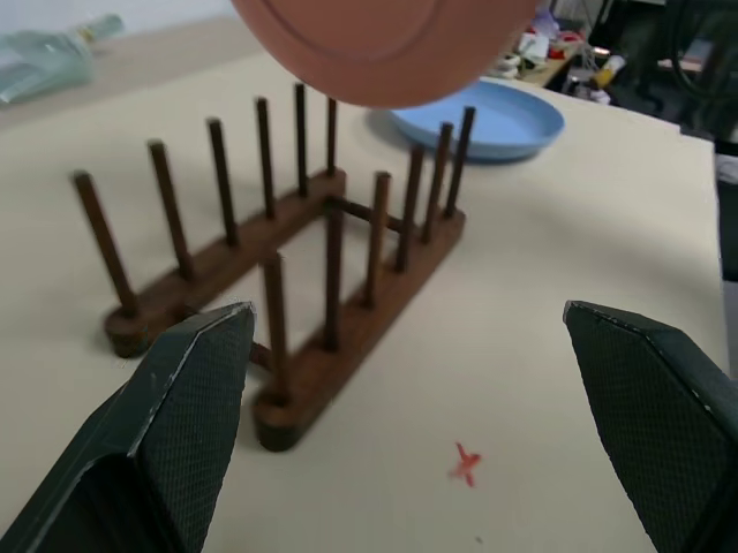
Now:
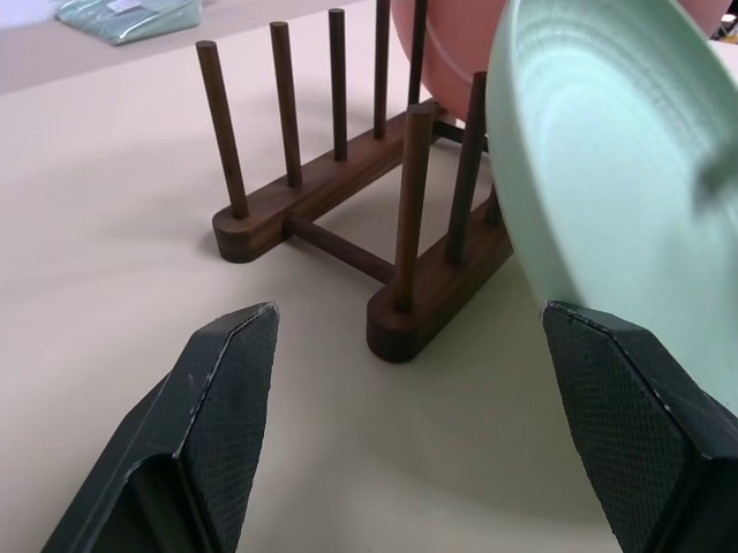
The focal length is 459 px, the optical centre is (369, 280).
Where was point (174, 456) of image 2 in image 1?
on the gripper
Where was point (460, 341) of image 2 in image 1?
[338, 422]
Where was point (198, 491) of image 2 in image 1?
on the gripper
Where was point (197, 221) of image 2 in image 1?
[87, 319]
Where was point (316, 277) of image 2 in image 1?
hidden
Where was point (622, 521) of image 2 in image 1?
on the gripper
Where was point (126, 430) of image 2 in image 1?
on the gripper
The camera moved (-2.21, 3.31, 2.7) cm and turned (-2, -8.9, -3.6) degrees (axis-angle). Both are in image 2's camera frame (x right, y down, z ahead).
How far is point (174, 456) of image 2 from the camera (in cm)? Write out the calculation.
Match in image 1: it moves with the camera, so can't triangulate
Estimated depth ≈ 5.7 cm
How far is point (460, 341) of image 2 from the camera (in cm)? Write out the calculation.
Match in image 1: (338, 422)
Lens distortion: small
With the camera's turn undone = (338, 422) rotated by (2, 8.9, 3.6) degrees = (401, 405)
Shift in y = 405 − 341 = 64 px
Pixels from centre = 405 − 280 = 125 px
Depth = (focal length × move down − pixels from centre × move ahead) / shift = (459 × 3.31 − 125 × 2.7) / 64 = (1519.29 − 337.5) / 64 = 1181.79 / 64 = 18.5 cm
